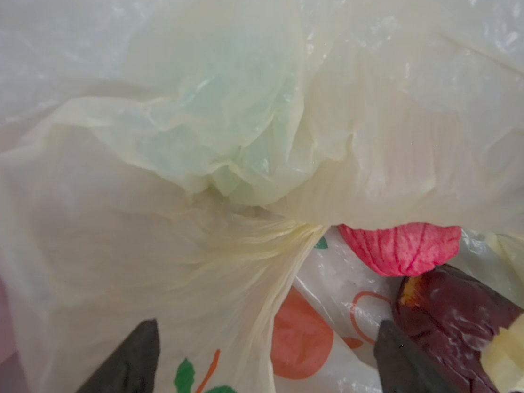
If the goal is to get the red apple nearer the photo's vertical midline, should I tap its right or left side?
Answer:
Right
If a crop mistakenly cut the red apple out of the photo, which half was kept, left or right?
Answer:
Left
